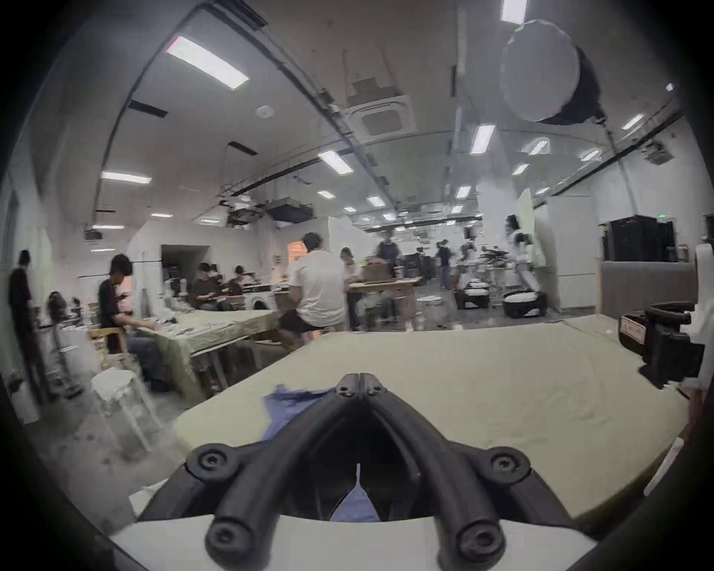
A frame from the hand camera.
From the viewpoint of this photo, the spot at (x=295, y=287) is 1.69 m away.
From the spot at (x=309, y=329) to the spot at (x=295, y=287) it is 0.37 m.
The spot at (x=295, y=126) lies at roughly 4.42 m from the camera.
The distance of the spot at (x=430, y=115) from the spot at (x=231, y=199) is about 6.29 m.
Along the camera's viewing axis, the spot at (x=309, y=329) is 1.73 m out.
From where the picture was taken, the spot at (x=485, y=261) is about 3.38 m away.
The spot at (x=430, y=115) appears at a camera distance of 4.22 m.
